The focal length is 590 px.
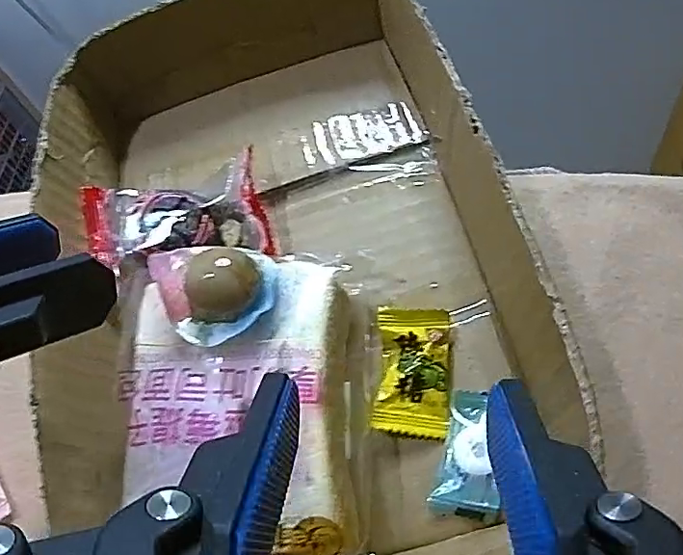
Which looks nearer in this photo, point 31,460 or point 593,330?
point 593,330

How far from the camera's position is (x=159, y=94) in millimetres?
298

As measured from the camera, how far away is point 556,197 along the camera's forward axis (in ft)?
0.799

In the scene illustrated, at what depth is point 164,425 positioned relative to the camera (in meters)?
0.194

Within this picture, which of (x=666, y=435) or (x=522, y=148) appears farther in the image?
(x=522, y=148)

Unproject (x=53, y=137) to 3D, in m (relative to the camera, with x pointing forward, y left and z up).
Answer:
(0.239, 0.130, 0.061)

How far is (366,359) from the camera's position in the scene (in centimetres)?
21.4

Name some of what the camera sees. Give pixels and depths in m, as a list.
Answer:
- yellow candy (410, 372): 0.209 m
- cardboard box (485, 174): 0.195 m
- pinkish table (664, 290): 0.217 m
- small teal packet (466, 454): 0.199 m

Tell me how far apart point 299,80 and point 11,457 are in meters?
0.239

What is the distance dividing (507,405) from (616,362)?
0.129 m

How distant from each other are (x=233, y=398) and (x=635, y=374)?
0.490 feet

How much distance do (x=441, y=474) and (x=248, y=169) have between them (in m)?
0.146

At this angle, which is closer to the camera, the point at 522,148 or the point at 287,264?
the point at 287,264

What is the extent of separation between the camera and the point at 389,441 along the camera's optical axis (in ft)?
0.689

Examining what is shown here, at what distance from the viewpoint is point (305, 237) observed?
256 mm

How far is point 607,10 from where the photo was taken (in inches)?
23.06

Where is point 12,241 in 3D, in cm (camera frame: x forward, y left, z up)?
(15.1, 9.4, 0.9)

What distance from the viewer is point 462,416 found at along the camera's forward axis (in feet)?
0.673
